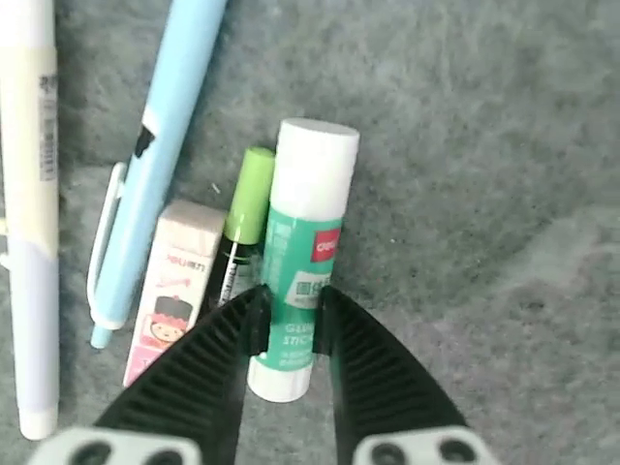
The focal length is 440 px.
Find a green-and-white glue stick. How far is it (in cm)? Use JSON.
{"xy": [302, 233], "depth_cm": 11.5}
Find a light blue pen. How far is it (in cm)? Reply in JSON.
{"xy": [160, 165], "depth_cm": 11.1}
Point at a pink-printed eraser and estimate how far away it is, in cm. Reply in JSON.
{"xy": [172, 276], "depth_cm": 11.9}
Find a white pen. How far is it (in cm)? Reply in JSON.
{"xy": [28, 194], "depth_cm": 11.6}
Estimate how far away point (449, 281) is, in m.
0.13
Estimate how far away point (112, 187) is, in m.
0.12
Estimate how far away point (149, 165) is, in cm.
11.1
